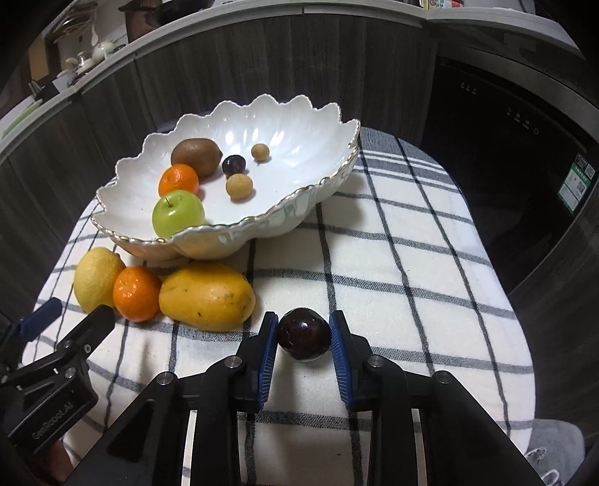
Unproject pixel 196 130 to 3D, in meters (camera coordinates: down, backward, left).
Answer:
(-0.187, -0.276, 0.156)

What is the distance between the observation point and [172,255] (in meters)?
0.144

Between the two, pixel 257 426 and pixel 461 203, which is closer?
pixel 257 426

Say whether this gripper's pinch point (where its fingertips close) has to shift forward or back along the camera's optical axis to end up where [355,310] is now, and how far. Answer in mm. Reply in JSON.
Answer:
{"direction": "forward", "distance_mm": 27}

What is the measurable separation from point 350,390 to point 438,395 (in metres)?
0.030

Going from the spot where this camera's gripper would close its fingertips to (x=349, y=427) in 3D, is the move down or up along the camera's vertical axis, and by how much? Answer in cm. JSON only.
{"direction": "down", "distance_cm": 6.4}

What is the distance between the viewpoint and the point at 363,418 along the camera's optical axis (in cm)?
11.0

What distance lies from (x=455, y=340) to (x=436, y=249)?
0.085m

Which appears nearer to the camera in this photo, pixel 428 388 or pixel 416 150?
pixel 428 388

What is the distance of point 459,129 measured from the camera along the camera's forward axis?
43.1 cm

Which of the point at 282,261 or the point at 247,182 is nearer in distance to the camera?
the point at 282,261

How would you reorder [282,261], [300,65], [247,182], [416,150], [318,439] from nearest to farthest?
1. [318,439]
2. [282,261]
3. [247,182]
4. [416,150]
5. [300,65]

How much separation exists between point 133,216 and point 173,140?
137 millimetres

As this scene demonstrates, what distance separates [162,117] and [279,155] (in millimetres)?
728

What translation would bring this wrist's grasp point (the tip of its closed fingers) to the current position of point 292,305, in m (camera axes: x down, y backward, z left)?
(-0.002, -0.032, 0.008)

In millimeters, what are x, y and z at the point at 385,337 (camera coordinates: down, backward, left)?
(54, -142, -56)

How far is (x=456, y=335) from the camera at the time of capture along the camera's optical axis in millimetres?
135

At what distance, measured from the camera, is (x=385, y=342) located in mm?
140

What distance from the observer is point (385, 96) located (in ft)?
1.914

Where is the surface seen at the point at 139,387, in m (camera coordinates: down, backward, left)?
(0.097, -0.119, 0.122)

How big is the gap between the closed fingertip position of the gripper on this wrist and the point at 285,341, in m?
0.023

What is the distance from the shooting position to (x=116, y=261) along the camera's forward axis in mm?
152

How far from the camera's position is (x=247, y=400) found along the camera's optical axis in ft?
0.200

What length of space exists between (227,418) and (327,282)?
5.17 inches

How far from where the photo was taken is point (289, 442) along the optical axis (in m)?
0.104

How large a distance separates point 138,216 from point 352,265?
230mm

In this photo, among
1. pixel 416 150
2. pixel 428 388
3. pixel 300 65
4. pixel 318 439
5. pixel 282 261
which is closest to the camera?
pixel 428 388
